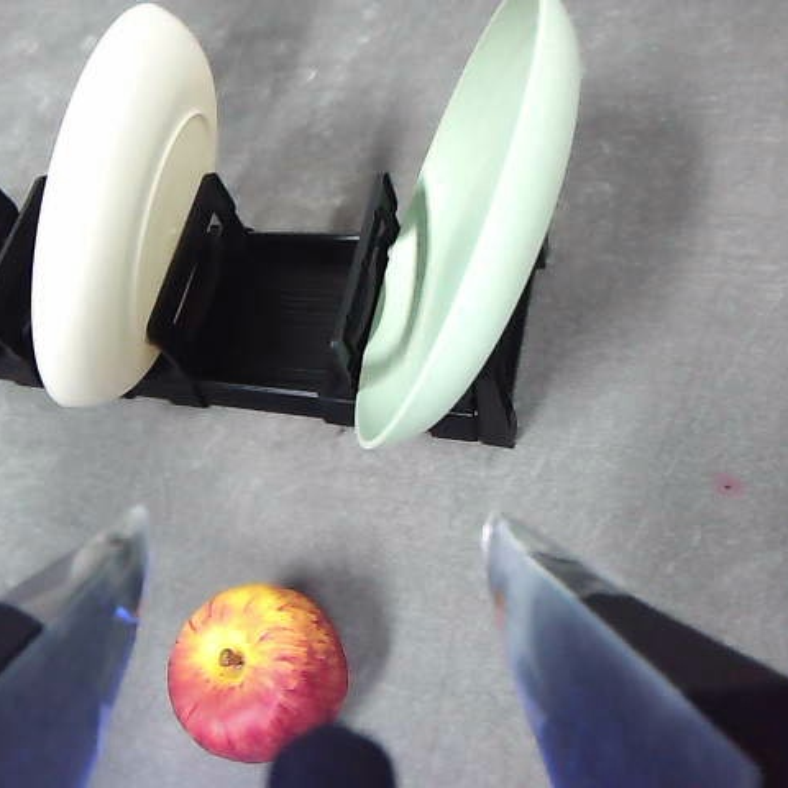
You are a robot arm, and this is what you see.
Question: To pick up the apple, how wide is it across?
(A) 3.8 cm (B) 1.0 cm (C) 7.2 cm (D) 2.0 cm
Answer: C

Question: If I drew a straight line from the cream plate at pixel (119,204) to the apple at pixel (260,670), how long would it be?
(A) 27.2 cm (B) 38.2 cm (C) 19.4 cm
Answer: C

Question: camera to the apple distance pls
(A) 29.4 cm (B) 4.0 cm (C) 15.2 cm (D) 7.8 cm
Answer: A

